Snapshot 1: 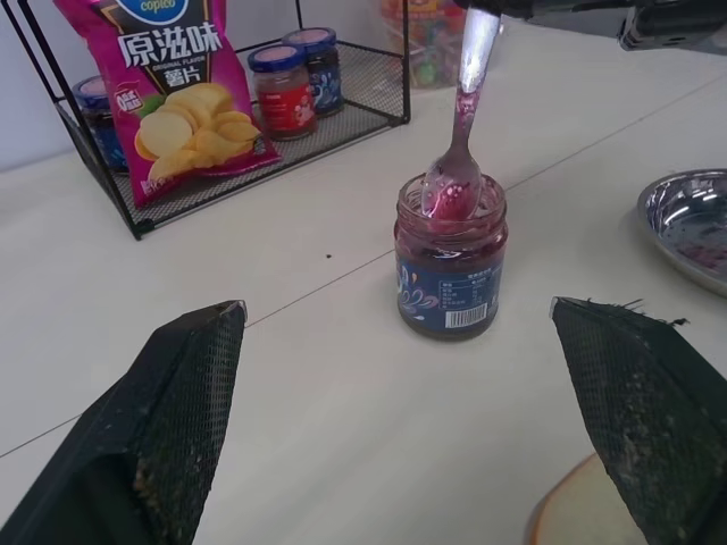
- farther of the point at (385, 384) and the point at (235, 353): the point at (385, 384)
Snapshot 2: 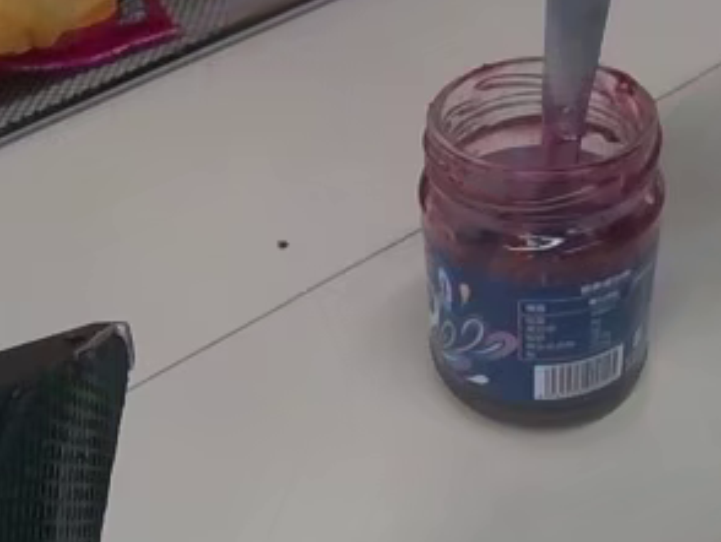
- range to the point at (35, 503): 7.6 cm
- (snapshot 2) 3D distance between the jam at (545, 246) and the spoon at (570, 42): 4.9 cm
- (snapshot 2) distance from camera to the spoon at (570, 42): 22.1 cm
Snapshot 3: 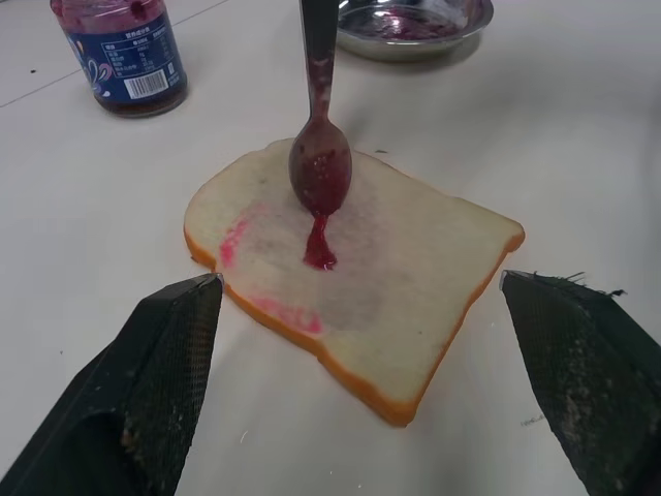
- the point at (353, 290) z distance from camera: 15.9 cm
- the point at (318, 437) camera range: 13.6 cm
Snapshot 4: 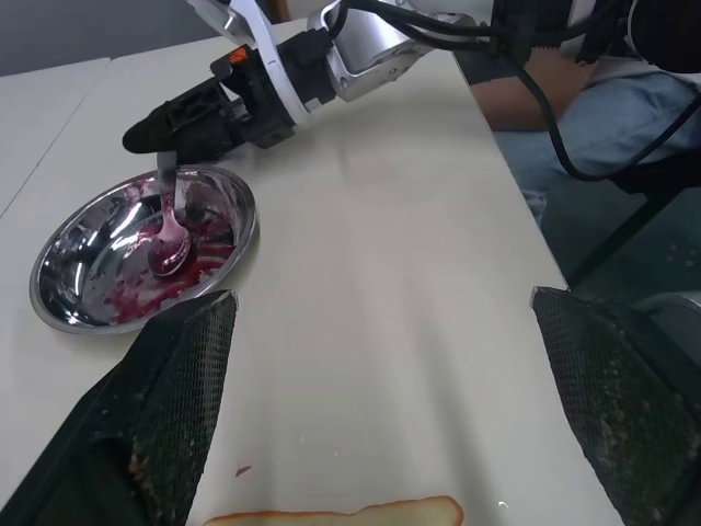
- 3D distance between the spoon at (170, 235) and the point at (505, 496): 24.0 cm
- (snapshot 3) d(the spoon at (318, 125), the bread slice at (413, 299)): 7.5 cm
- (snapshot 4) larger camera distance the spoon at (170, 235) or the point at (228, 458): the spoon at (170, 235)
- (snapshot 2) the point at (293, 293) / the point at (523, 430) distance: 8.8 cm
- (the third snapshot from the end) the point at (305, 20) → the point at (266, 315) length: 19.3 cm
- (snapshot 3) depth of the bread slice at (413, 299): 15.7 cm
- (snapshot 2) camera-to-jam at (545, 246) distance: 20.9 cm
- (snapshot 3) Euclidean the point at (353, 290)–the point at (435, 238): 4.5 cm
